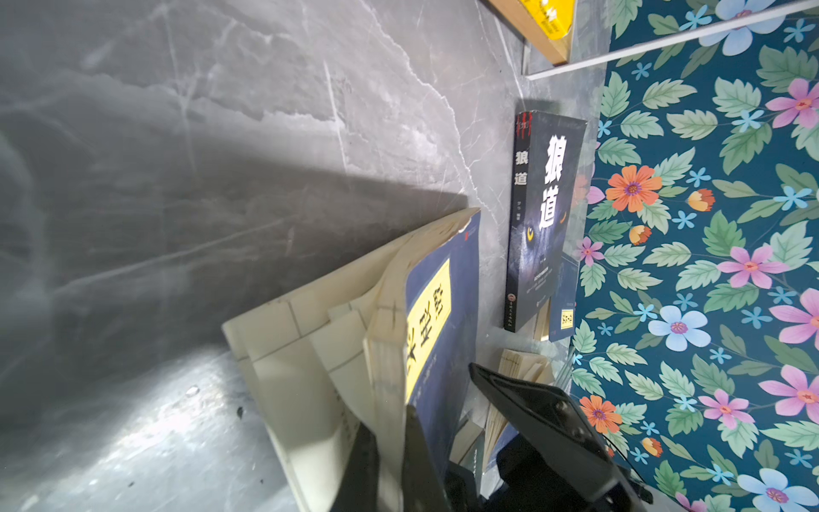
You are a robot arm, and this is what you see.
> Which sideways direction, right or left, would bring the gripper nearer to the navy book at (547, 134) as the camera sees it?
Right.
> For someone facing the lens head-on, which arm, left or right, would have to reach across their body to touch the navy book at (547, 134)?
Right.
> If y coordinates were measured upward from the bottom edge of the photo, which of the yellow title label at (430, 310) or the navy book at (547, 134) would have the smaller y?
The yellow title label.
